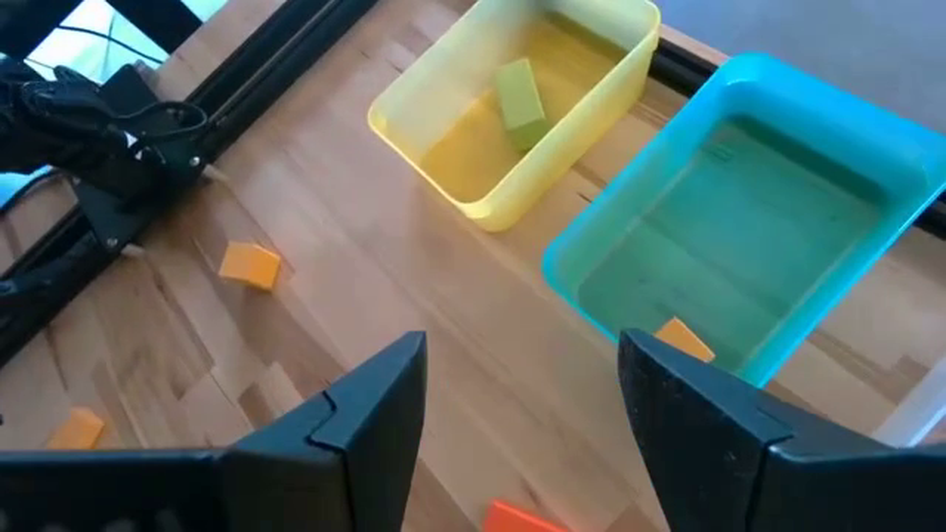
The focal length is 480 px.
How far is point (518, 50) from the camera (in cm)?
42.5
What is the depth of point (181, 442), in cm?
38.3
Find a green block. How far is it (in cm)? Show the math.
Position in the image: (518, 95)
Edges: (500, 112), (540, 99)
Apparent size = sqrt((540 - 500)^2 + (112 - 99)^2) = 42 px
Real size: about 3.3 cm
Distance from the camera = focal length * real size / apparent size = 480 * 3.3 / 42 = 37.7 cm
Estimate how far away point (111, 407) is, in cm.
41.5
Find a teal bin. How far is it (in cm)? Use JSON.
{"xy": [739, 209], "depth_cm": 32.8}
